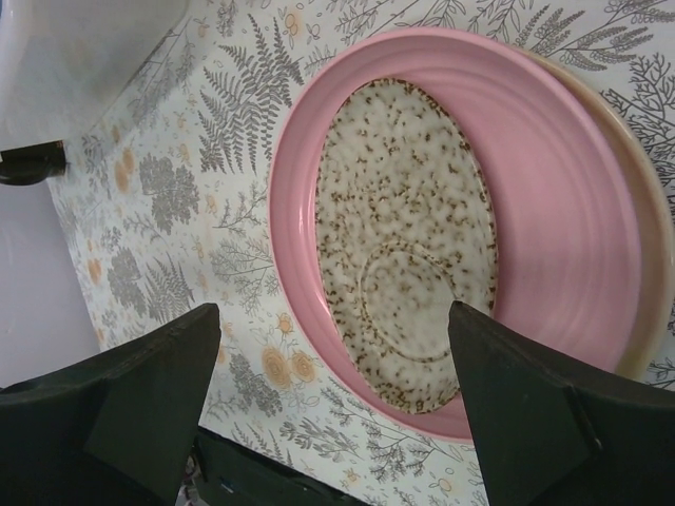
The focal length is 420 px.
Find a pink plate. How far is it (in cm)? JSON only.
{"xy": [567, 241], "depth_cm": 15.0}
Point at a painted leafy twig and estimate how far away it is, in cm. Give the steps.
Position in the image: (247, 100)
Edges: (238, 169), (261, 30)
Size in the image = sqrt((261 - 238)**2 + (169 - 30)**2) = 141 px
Real size ~ 10.5 cm
Depth = focal length * real size / size in the image = 420 * 10.5 / 141 = 31.3 cm
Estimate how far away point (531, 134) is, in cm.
15.5
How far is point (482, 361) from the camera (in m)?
0.11
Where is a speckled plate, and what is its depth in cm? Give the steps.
Position in the image: (406, 241)
Edges: (400, 80), (413, 412)
Size in the image = sqrt((413 - 400)**2 + (412 - 80)**2) = 332 px
Real size ~ 16.9 cm
Depth = focal length * real size / size in the image = 420 * 16.9 / 332 = 21.4 cm
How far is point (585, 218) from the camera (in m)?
0.14
